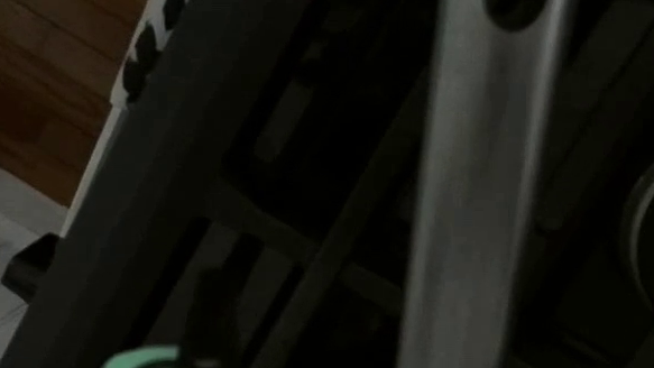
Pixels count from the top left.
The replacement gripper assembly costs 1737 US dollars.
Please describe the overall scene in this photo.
The photo is a dim, blurry close-up of a dark structure with recessed compartments. A long grey, metallic-looking bar with a dark hole near its top crosses the right half, and a curved mint-green edge shows at the bottom. Reddish-brown wooden flooring and a pale surface are visible along the left side.
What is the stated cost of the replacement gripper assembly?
The stated cost is 1737 US dollars.
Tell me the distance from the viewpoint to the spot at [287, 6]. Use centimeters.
24.7
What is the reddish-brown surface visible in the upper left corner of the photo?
A wooden floor.
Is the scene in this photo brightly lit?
No, it is dim.
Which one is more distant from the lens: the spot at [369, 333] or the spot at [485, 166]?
spot at [369, 333]
